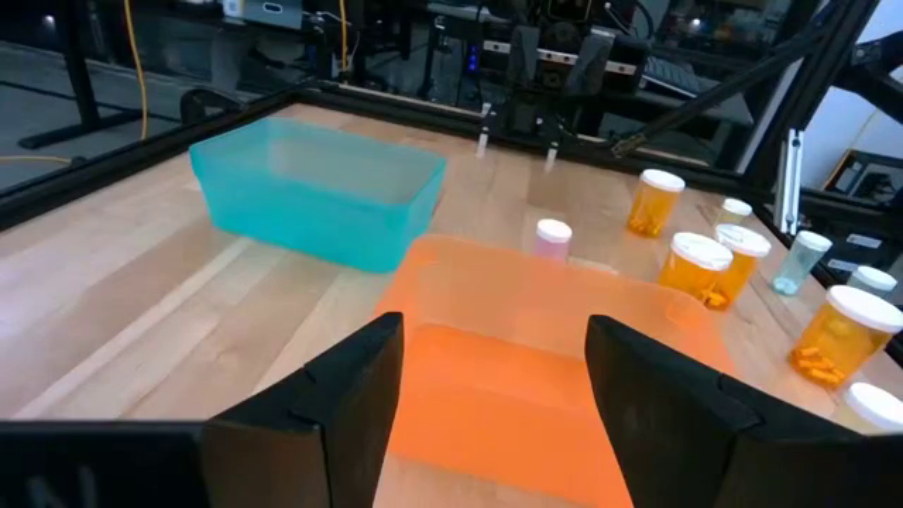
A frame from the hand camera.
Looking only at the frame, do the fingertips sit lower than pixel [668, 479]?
no
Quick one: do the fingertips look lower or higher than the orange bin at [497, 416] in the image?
higher
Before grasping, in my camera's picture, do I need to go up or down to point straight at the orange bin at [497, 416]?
down
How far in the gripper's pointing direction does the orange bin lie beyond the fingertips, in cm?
7.4
